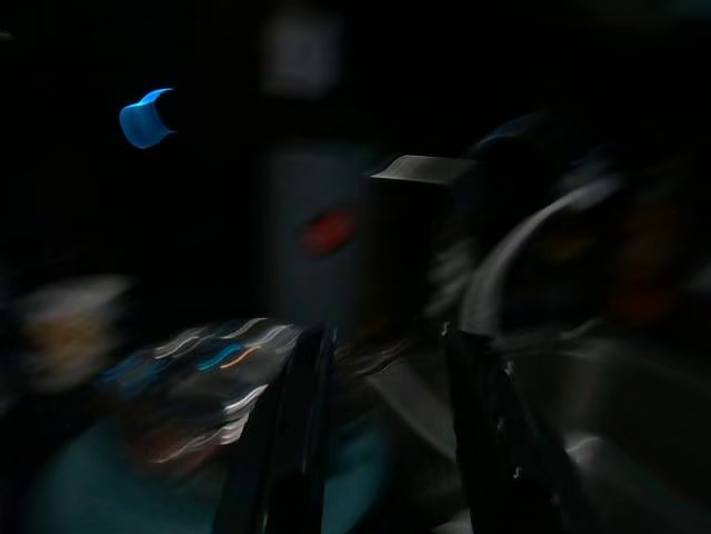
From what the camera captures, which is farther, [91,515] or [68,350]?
[68,350]

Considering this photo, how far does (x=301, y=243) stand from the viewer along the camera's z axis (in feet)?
1.602

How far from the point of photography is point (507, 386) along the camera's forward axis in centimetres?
8.0

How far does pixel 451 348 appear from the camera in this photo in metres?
0.105

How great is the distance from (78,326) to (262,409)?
45.0 centimetres

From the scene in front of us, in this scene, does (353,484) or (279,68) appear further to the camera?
(279,68)

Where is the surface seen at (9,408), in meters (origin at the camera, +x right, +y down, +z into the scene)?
(-0.301, 0.122, 0.380)

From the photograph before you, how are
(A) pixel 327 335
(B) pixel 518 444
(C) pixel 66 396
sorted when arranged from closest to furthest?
(B) pixel 518 444 → (A) pixel 327 335 → (C) pixel 66 396

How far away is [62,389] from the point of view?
42.2cm

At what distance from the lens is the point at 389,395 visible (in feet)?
1.851

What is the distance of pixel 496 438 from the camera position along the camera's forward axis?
2.88 inches

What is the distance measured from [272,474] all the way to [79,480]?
0.995ft

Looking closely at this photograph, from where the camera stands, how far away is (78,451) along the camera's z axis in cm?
31.2

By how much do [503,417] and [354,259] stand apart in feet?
1.441

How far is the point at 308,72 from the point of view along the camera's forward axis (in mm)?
563

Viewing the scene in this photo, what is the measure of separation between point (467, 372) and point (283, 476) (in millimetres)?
43

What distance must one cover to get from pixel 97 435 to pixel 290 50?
0.463 metres

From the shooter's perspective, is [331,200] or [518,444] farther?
[331,200]

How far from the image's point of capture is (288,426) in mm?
72

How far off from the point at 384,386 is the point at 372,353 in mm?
45

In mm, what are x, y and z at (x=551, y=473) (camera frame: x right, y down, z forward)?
(27, 30, 64)

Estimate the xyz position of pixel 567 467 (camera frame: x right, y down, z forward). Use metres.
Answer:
(0.031, 0.030, 0.067)

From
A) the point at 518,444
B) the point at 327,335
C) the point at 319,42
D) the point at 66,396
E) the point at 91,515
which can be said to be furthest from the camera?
the point at 319,42
